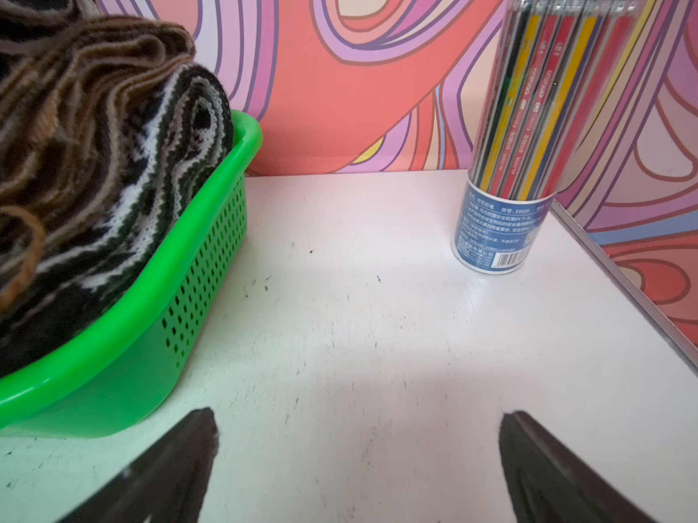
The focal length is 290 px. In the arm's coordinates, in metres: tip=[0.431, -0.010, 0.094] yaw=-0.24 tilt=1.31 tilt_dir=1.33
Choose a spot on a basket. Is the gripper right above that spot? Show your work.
Basket: at (213, 254)
Spot straight below the gripper: (362, 497)
Error right in the picture ≈ -0.109 m
Error up in the picture ≈ 0.120 m
Picture right, in the arm's axes = (cos(yaw), sin(yaw)) = (cos(-0.24), sin(-0.24)) = (0.971, -0.238)
Picture up, in the arm's axes = (-sin(yaw), cos(yaw)) = (0.238, 0.971)
Move = error right × picture right + error up × picture up = -0.109 × (0.971, -0.238) + 0.120 × (0.238, 0.971) = (-0.077, 0.142) m
Goal = tip + move = (0.431, -0.010) + (-0.077, 0.142) = (0.354, 0.132) m
Length of the move = √((-0.077)² + 0.142²) = 0.162 m
Lined up (within 0.02 m)? 0.162 ≥ 0.02, so no
